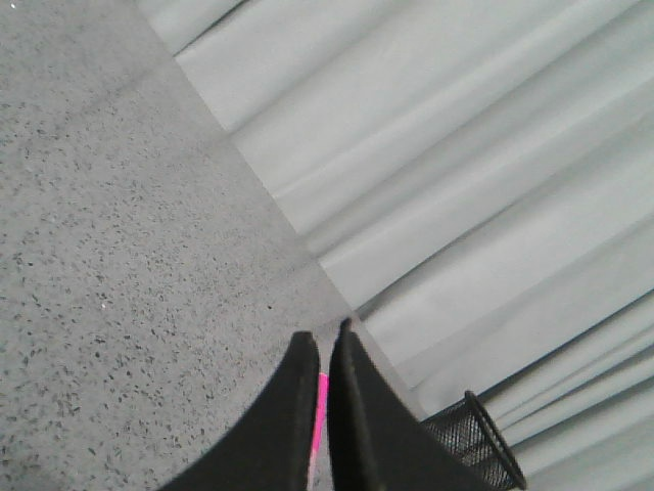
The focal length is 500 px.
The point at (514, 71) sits 0.580 meters from the camera.
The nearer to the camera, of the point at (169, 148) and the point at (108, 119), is the point at (108, 119).
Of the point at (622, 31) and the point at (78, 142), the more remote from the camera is the point at (622, 31).
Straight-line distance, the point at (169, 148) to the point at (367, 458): 0.381 meters.
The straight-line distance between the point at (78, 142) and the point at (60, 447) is 0.179 meters.
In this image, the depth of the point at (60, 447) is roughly 0.171 meters.
